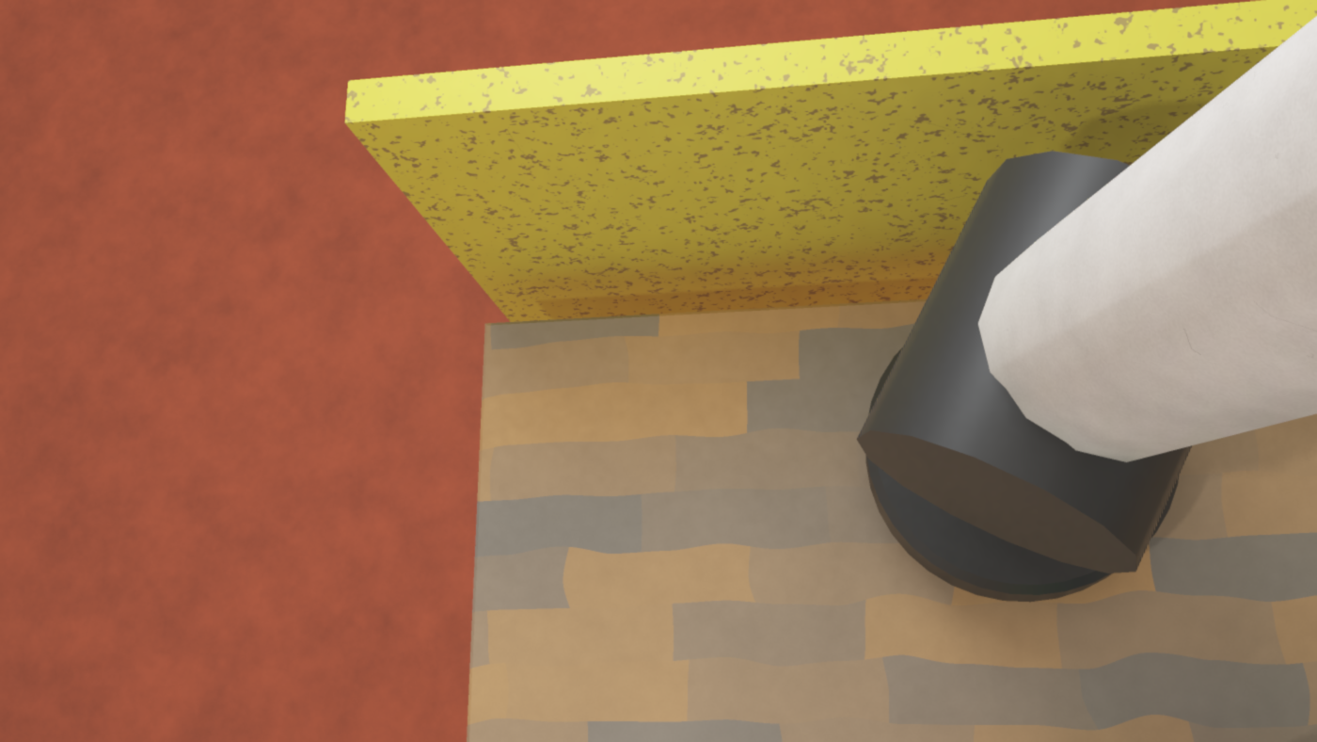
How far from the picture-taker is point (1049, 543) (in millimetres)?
463

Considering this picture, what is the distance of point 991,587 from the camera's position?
55.5 centimetres

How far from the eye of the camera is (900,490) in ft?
1.88

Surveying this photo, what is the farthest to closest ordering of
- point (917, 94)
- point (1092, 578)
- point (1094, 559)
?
point (1092, 578) > point (917, 94) > point (1094, 559)

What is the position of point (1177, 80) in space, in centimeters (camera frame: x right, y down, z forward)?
(20.5, -11.4, 48.5)

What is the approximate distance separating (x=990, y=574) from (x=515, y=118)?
290mm

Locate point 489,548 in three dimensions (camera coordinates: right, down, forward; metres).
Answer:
(-0.087, 0.091, 0.631)

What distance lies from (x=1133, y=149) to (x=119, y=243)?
54.53 inches

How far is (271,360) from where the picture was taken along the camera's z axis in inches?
59.20

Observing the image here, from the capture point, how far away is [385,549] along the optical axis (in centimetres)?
140.9

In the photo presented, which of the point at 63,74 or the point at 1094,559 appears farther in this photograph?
the point at 63,74

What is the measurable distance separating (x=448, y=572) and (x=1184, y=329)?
1.18 m

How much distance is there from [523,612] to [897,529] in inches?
7.54

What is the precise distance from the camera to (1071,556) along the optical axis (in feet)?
1.52

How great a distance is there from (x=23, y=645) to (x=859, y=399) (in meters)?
1.22

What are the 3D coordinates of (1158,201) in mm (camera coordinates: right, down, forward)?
(118, -40, 290)

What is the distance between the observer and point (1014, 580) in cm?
55.1

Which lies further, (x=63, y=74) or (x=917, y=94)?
(x=63, y=74)

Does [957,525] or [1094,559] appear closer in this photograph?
[1094,559]

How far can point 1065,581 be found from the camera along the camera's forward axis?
54.8 centimetres

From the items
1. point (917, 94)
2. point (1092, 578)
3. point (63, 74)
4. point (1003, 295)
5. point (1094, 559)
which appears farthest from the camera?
point (63, 74)

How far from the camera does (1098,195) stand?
0.34 meters

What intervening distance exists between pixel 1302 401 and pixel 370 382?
1.28 meters
